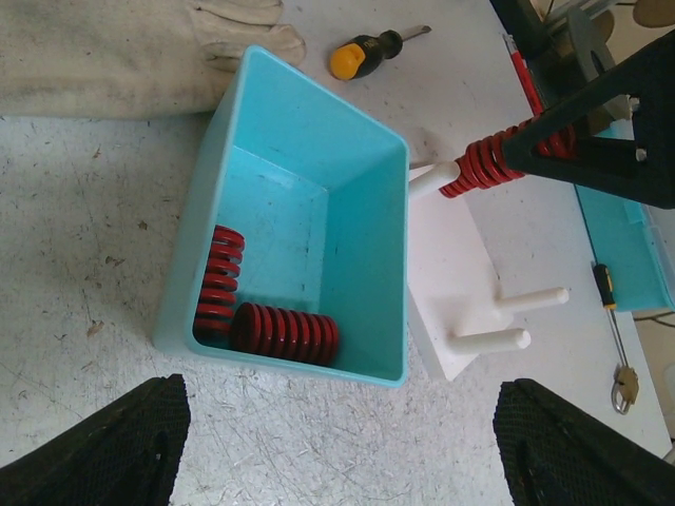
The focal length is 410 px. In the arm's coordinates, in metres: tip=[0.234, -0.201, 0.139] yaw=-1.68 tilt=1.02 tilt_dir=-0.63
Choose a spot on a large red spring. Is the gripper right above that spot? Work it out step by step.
Large red spring: at (266, 331)
Spot straight below the gripper: (170, 413)
Offset right in the image ≈ 0.029 m
Offset up in the image ≈ 0.037 m
Image right, in the arm's axes = (cos(yaw), sin(yaw)) = (cos(-1.68), sin(-1.68)) = (-0.109, -0.994)
Image up, in the arm's axes = (-sin(yaw), cos(yaw)) = (0.994, -0.109)
Move = offset right × image right + offset up × image up = 0.029 × (-0.109, -0.994) + 0.037 × (0.994, -0.109) = (0.034, -0.033) m
Target = tip + move = (0.234, -0.201) + (0.034, -0.033) = (0.268, -0.234) m
Length of the move = √(0.034² + (-0.033)²) = 0.047 m
Lined up (within 0.02 m)? 0.047 ≥ 0.02, so no
